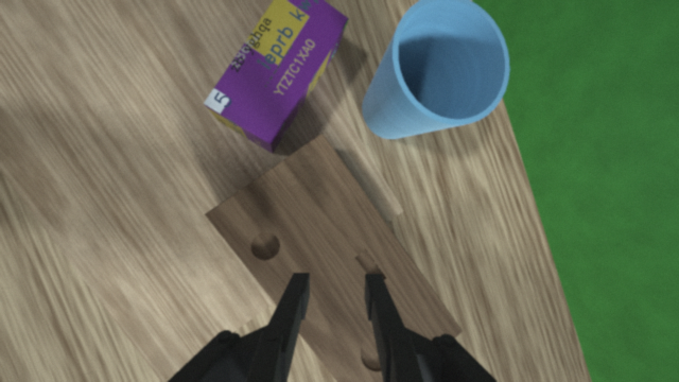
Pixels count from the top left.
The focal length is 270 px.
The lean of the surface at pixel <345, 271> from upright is 90°.
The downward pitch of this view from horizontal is 78°.
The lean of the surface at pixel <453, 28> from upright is 7°.
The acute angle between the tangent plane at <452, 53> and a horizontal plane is 83°.
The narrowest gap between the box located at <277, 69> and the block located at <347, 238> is 1.3cm.
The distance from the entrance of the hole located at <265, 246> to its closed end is 0.5cm.
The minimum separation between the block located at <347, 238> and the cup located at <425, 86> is 4.1cm.
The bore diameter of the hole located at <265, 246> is 1.7cm.
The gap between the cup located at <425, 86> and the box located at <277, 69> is 3.3cm.
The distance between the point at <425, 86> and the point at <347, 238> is 13.4cm.
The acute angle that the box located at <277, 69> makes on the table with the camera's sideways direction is 60°.
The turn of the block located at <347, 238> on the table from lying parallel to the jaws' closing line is 53°.
